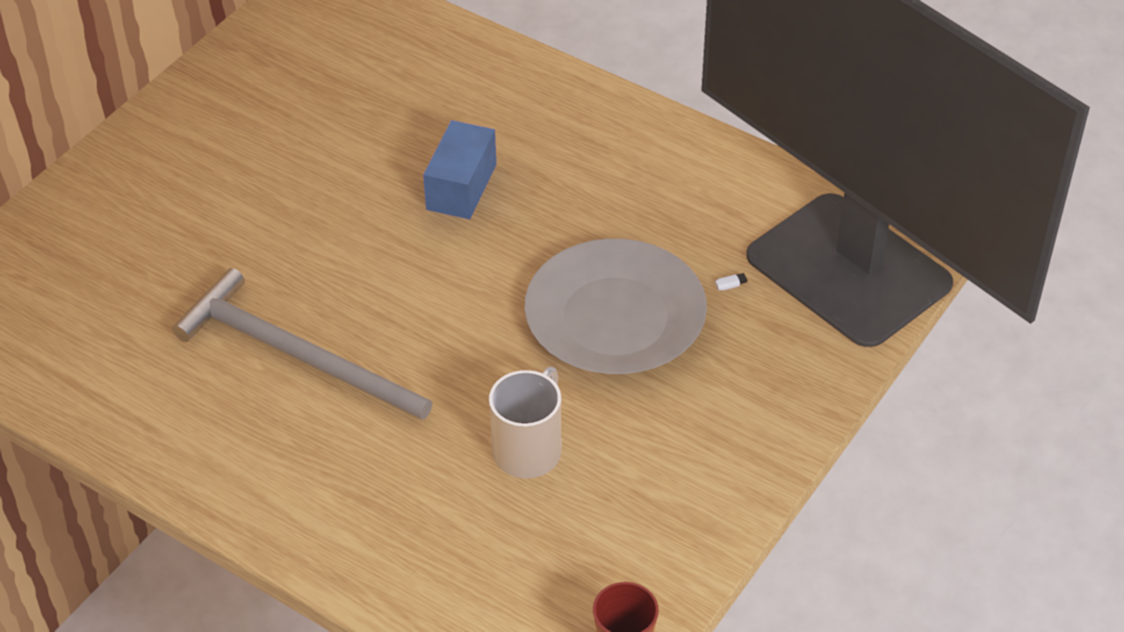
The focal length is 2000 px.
What is the direct line distance between the monitor located at [897, 154] and the block located at [460, 169]?
1) 3.9ft 2) 1.8ft 3) 8.3ft
2

What is the direct line distance between the hammer located at [291, 345] and the mug located at [526, 406]?
1) 1.0ft 2) 3.4ft 3) 0.5ft 4) 1.8ft
1

What is the direct line distance between the spot at [999, 535] and the spot at [227, 288]?
1) 2.9ft 2) 7.4ft 3) 11.8ft 4) 4.6ft
4

What is the direct line distance between the spot at [623, 448] and the spot at [838, 288]?
1) 0.4ft 2) 0.7ft 3) 1.2ft
3

What is the direct line distance between the spot at [511, 451] and the spot at [1083, 191]?
1) 6.1ft 2) 13.3ft 3) 4.1ft 4) 9.0ft
1

What's the distance to the mug located at [526, 406] from the camera position?
1) 14.3ft 2) 7.6ft
2

Tell me how far into the scene the spot at [227, 288] sits, measured from the camera.
1) 15.4ft 2) 8.0ft
2

